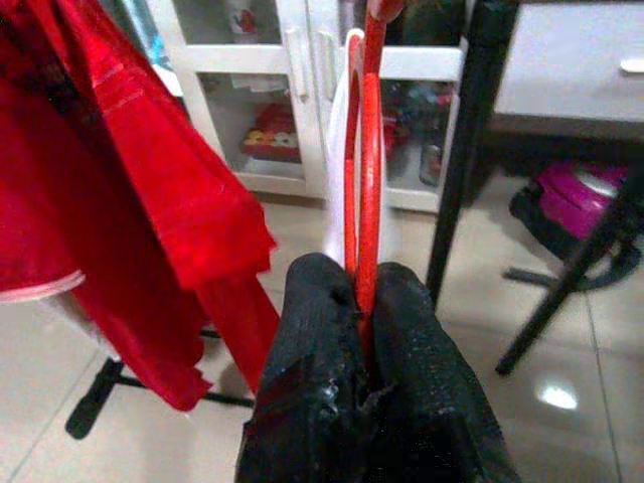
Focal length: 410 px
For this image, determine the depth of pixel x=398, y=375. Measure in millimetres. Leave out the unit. 63
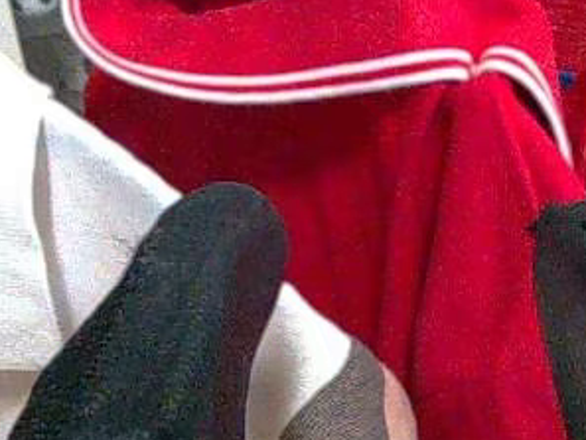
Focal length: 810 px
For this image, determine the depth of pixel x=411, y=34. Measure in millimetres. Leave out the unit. 198
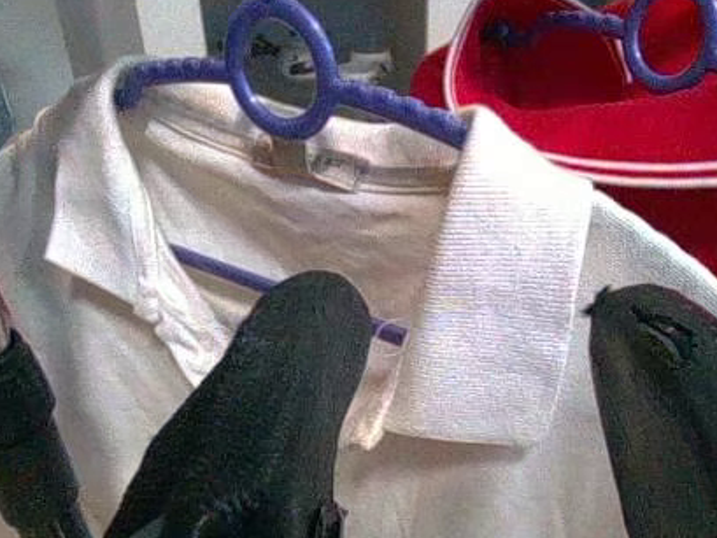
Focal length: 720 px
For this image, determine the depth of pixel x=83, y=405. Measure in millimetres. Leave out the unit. 309
